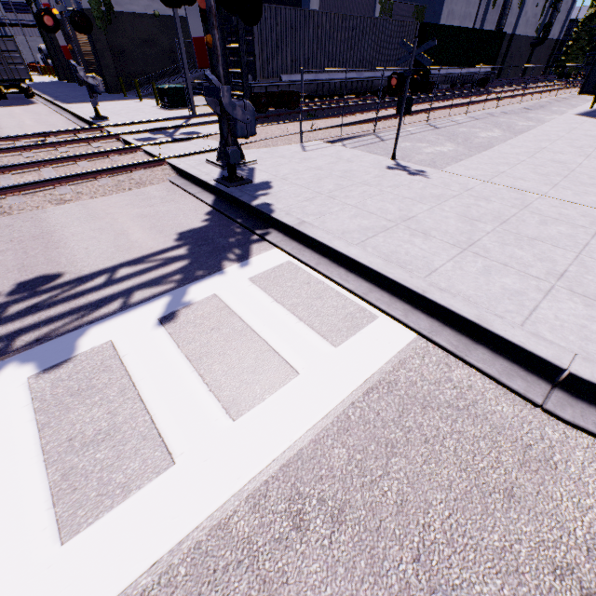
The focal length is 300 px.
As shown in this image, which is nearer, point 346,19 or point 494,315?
point 494,315

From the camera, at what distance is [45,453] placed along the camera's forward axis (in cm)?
258

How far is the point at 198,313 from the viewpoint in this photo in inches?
157

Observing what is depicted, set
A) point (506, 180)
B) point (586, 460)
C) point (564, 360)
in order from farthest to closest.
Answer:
1. point (506, 180)
2. point (564, 360)
3. point (586, 460)

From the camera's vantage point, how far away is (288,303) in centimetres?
417

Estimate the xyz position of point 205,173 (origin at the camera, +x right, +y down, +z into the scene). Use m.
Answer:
(-2.42, -3.25, 7.78)

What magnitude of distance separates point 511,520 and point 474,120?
19.1 m

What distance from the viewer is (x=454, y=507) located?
2.28 meters

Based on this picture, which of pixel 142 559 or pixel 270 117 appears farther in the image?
pixel 270 117

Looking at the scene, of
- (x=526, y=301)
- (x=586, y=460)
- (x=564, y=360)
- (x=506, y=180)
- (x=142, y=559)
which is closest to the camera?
(x=142, y=559)

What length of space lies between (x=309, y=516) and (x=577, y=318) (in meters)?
3.77

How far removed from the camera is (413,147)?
11258mm

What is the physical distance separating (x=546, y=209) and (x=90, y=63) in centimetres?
3677

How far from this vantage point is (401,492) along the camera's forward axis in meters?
2.37

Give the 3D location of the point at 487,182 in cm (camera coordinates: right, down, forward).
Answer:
(470, -285, 739)

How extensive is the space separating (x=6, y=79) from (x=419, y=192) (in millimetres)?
28599

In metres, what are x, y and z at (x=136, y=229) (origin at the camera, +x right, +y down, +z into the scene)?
(-3.20, -1.36, 5.90)

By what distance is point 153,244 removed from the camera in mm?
5441

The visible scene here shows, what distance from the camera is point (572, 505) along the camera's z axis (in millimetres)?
2303

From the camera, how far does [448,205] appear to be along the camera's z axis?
6.27 metres

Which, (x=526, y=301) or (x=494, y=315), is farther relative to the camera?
(x=526, y=301)

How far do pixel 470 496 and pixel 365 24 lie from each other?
70.4 ft

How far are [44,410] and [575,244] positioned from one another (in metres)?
7.67
